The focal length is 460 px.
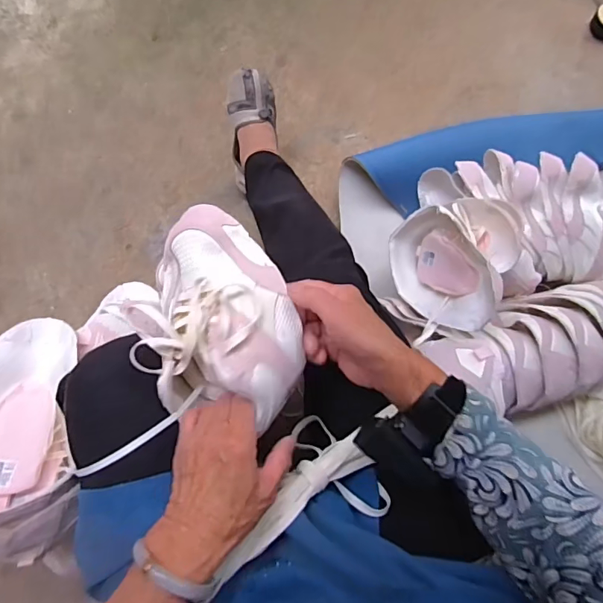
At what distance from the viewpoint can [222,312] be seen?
400 millimetres

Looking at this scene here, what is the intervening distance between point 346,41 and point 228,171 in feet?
1.297

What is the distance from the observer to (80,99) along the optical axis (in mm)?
928

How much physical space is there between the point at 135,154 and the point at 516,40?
869 millimetres

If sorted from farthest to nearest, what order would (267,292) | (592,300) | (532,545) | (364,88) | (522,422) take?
(364,88) > (522,422) > (592,300) > (267,292) > (532,545)

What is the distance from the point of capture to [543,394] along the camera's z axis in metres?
0.681

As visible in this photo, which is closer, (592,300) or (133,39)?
(592,300)

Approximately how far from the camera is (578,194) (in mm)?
712

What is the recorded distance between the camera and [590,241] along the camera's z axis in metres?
0.704

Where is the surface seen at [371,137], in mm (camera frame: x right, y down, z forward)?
(139, -331, 884)

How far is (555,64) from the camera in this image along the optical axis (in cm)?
96.1

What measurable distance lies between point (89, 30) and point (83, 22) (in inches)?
0.96

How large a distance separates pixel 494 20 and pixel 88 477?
1.141 meters

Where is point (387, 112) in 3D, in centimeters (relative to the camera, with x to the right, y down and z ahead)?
(17.6, -39.6, 91.1)

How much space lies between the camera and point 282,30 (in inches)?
37.51

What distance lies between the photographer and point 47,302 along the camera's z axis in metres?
0.868

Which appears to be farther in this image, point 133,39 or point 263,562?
point 133,39

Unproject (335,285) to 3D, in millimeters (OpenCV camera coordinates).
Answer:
(31, -18, 419)

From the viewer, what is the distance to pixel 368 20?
0.937 meters

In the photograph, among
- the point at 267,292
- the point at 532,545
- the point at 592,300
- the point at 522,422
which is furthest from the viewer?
the point at 522,422

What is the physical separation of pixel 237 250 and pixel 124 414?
0.179 metres

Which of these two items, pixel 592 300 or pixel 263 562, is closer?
pixel 263 562

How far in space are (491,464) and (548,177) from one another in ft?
1.771
